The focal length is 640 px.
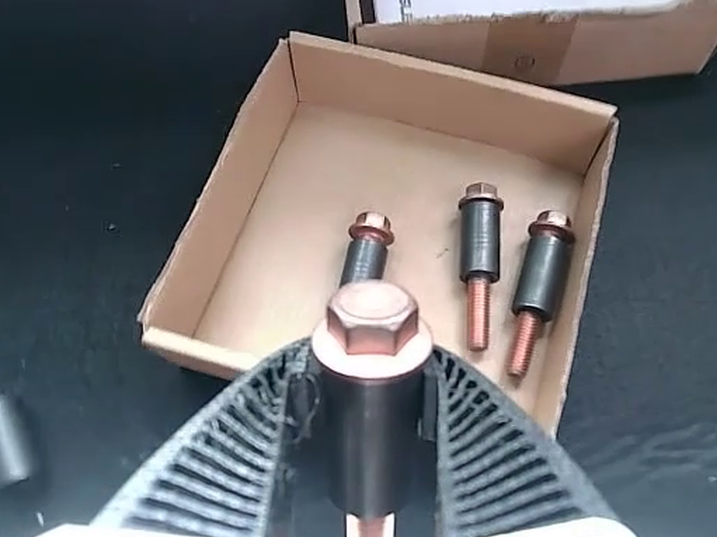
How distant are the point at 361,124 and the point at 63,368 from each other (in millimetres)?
178

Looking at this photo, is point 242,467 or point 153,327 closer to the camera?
point 242,467

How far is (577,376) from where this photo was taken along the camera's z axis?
270 mm

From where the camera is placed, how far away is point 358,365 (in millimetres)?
117

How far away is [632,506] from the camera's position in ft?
0.814

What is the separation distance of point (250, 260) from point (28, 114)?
6.05 inches

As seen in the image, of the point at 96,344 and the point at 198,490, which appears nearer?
the point at 198,490

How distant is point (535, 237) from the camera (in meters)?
0.278

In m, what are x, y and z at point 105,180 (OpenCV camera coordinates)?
(-0.125, -0.044, 0.323)

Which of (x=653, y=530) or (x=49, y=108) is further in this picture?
(x=49, y=108)

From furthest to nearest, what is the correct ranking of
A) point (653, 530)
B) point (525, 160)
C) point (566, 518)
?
point (525, 160), point (653, 530), point (566, 518)

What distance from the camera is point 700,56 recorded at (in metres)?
0.313

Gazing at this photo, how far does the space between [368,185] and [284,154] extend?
4.5 centimetres

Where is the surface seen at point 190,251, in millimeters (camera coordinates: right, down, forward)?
(-68, -7, 262)

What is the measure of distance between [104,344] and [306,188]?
114 mm

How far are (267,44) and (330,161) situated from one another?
0.091m

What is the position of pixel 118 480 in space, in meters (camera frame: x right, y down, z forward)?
(-0.096, 0.085, 0.265)

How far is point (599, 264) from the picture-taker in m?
0.289

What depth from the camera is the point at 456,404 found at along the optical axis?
11.1 centimetres

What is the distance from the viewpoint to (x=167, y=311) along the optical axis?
0.834ft

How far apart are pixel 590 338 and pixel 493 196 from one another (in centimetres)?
7.5

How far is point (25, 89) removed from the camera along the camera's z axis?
1.149ft

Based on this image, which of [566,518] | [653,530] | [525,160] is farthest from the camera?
[525,160]
